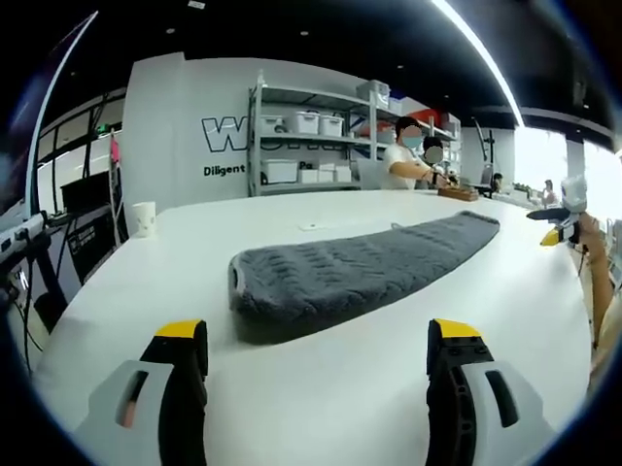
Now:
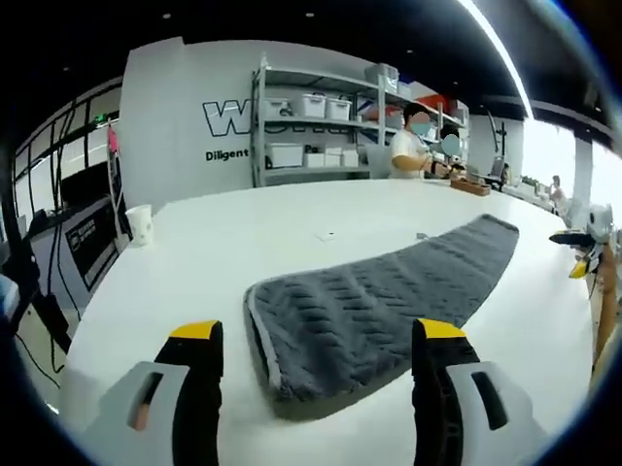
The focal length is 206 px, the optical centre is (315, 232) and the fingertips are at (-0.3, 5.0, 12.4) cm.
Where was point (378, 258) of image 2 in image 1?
[349, 238]
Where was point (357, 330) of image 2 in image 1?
[319, 279]
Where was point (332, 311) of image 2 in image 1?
[301, 267]
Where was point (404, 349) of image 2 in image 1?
[359, 290]
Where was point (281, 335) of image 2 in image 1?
[255, 278]
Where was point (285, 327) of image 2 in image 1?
[259, 276]
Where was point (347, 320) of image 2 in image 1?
[312, 273]
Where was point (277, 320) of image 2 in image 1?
[255, 273]
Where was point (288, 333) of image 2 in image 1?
[261, 278]
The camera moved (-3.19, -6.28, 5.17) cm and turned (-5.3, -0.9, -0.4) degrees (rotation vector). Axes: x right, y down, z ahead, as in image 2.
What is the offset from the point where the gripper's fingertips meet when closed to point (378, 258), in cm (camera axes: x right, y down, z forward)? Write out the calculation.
In image 1: (349, 238)
Lens distortion: small
Corrected for the turn = (349, 238) rotated by (5.3, 0.9, 0.4) degrees = (352, 219)
Disparity in y = 219 − 258 = -39 px
Pixels from centre = 219 − 232 = -13 px
Depth = (focal length × move down − pixels from centre × move ahead) / disparity = (206 × (-6.28) − (-13) × 5.17) / (-39) = (-1293.68 − (-67.21)) / (-39) = -1226.47 / (-39) = 31.4 cm
Right of the camera ≈ 10.0 cm
Down from the camera ≈ 4.1 cm
From the fingertips = (right, down, depth) − fingertips = (10.0, 4.1, 31.4) − (-0.3, 5.0, 12.4) = (10.3, -0.9, 19.0) cm
Between the fingers? no
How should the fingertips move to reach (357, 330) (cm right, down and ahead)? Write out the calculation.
In image 1: (319, 279)
Lens distortion: too large to triangulate
Estimated depth ≈ 17.6 cm
Right of the camera ≈ 3.9 cm
Down from the camera ≈ 9.3 cm
From the fingertips = (right, down, depth) − fingertips = (3.9, 9.3, 17.6) − (-0.3, 5.0, 12.4) = (4.2, 4.3, 5.2) cm
Between the fingers? no
